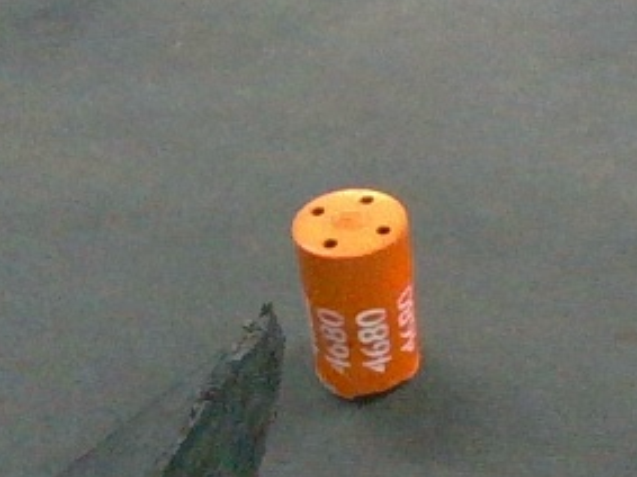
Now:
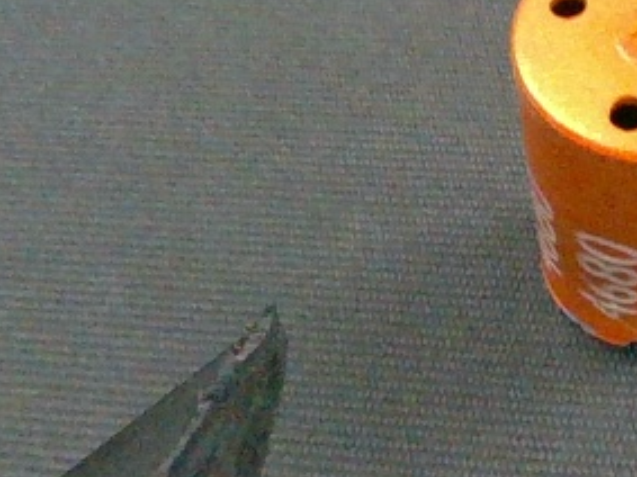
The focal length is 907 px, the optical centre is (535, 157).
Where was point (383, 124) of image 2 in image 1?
[248, 306]
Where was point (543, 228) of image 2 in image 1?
[309, 322]
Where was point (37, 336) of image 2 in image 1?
[42, 395]
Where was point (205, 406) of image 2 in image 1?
on the gripper
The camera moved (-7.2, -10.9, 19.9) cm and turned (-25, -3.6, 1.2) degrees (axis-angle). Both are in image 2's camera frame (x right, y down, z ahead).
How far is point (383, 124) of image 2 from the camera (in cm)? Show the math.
Match in image 1: (248, 306)
Lens distortion: small
Without the rotation = (248, 306) rotated by (25, 3.6, -1.2) degrees = (303, -91)
Disparity in y = -91 - 124 = -215 px
Pixels from centre = -91 - 157 = -248 px
Depth = (focal length * move down - pixels from centre * move ahead) / disparity = (907 * (-10.9) - (-248) * 19.9) / (-215) = (-9886.3 - (-4935.2)) / (-215) = -4951.1 / (-215) = 23.0 cm
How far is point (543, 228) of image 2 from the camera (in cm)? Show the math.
Match in image 1: (309, 322)
Lens distortion: small
Without the rotation = (309, 322) rotated by (25, 3.6, -1.2) degrees = (366, -76)
Disparity in y = -76 - 228 = -304 px
Pixels from centre = -76 - 157 = -233 px
Depth = (focal length * move down - pixels from centre * move ahead) / disparity = (907 * (-10.9) - (-233) * 19.9) / (-304) = (-9886.3 - (-4636.7)) / (-304) = -5249.6 / (-304) = 17.3 cm
